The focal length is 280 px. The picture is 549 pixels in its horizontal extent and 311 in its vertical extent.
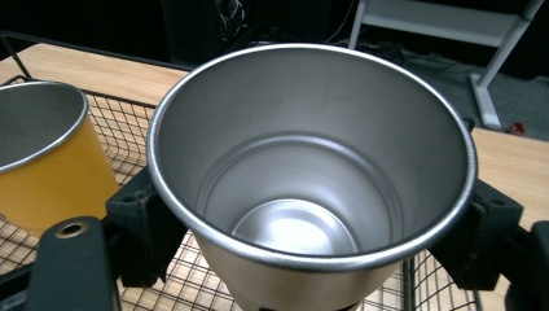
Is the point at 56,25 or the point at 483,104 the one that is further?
the point at 483,104

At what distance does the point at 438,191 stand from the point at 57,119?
244 millimetres

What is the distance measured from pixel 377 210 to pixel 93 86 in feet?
1.366

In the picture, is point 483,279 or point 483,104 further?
point 483,104

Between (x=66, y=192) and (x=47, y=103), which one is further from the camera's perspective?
(x=47, y=103)

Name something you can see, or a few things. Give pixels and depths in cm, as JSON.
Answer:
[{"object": "cup", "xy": [311, 188], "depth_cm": 12.0}]

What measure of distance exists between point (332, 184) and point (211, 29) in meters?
1.412

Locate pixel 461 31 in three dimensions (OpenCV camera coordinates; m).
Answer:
(0.957, -0.630, 1.424)

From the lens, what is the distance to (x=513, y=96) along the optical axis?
152.6cm

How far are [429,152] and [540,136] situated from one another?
1712mm

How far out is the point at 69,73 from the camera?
40.3 centimetres

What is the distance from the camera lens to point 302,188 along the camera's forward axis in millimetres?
121

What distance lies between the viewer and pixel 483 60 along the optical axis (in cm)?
173.1

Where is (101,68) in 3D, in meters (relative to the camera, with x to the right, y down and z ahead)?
(-0.256, -0.129, 0.415)

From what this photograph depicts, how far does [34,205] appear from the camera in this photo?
6.41 inches

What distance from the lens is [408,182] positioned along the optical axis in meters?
0.086

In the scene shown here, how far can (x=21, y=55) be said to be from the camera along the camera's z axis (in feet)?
1.423

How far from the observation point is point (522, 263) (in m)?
0.062
